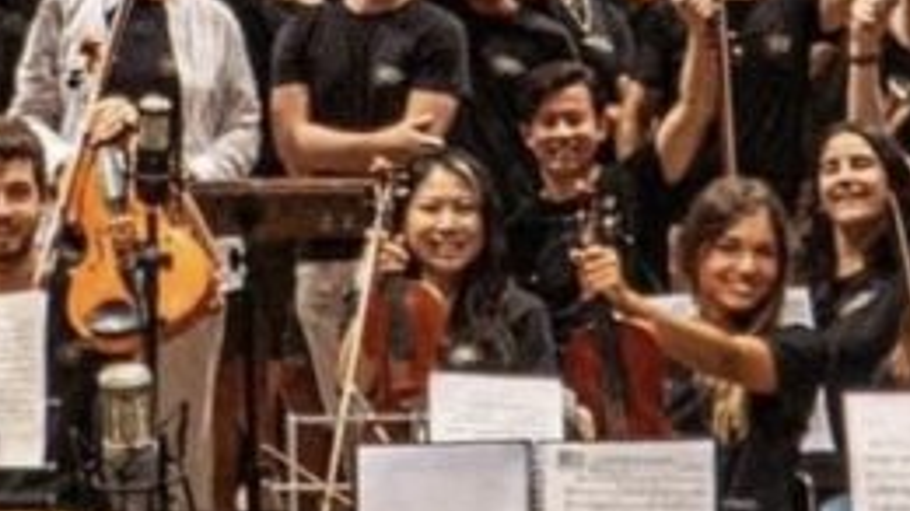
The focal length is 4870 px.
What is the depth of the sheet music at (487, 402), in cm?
907.8
